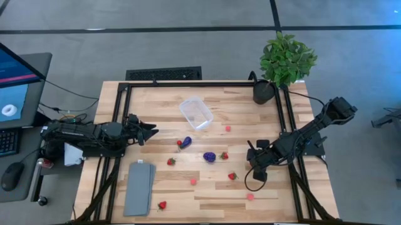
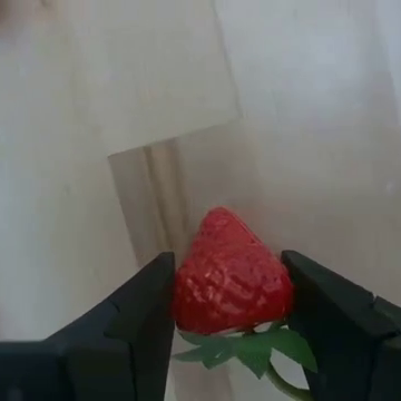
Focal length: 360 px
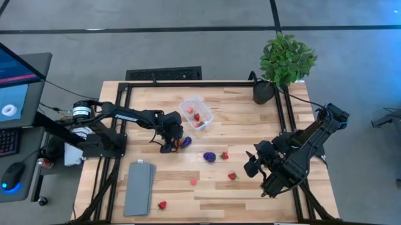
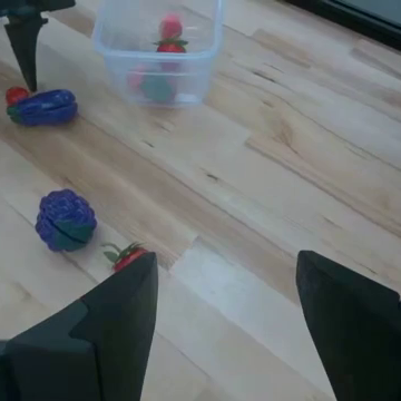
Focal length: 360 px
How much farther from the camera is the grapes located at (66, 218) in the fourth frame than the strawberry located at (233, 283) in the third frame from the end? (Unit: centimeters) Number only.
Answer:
20.7
